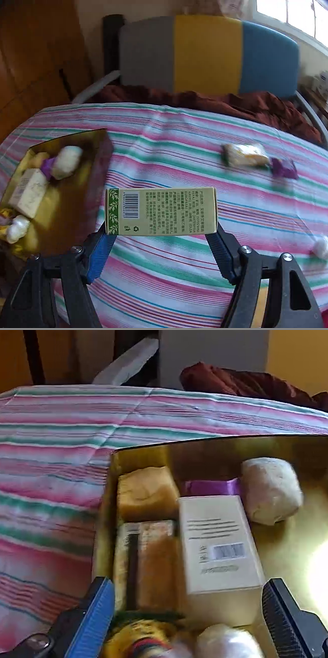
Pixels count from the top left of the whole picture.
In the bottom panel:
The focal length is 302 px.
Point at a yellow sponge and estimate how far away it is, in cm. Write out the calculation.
Location: (146, 492)
Edge pixels: (117, 496), (178, 491)
Span in pixels = √((178 − 117)² + (496 − 491)²) = 61 px
Actual span ≈ 5.9 cm
Distance from the camera = focal length × actual span / span in pixels = 302 × 5.9 / 61 = 29.2 cm
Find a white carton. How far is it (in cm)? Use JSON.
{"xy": [219, 548], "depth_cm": 20.5}
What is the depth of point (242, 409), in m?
0.478
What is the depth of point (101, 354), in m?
1.233
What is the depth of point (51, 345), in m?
1.017
